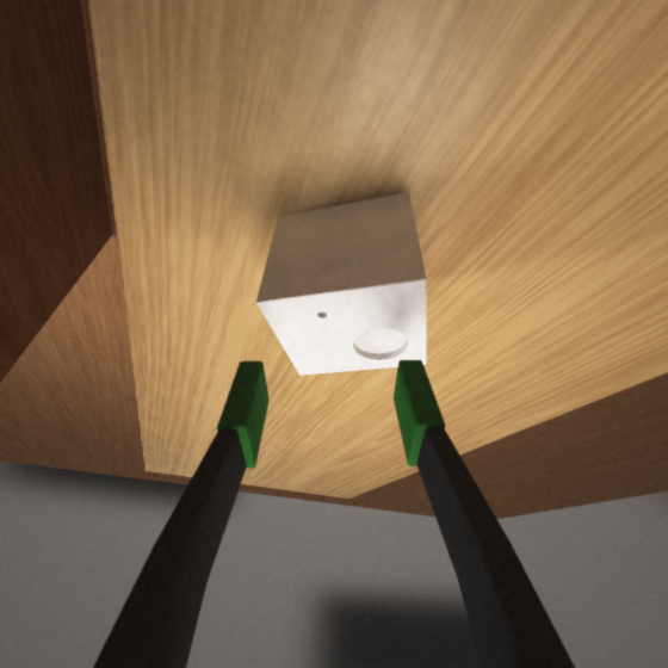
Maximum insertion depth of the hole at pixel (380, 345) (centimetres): 0.5 cm
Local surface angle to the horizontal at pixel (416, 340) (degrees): 0°
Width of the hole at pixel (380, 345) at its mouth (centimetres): 3.2 cm
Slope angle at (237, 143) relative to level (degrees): 0°
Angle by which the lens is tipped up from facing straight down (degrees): 52°
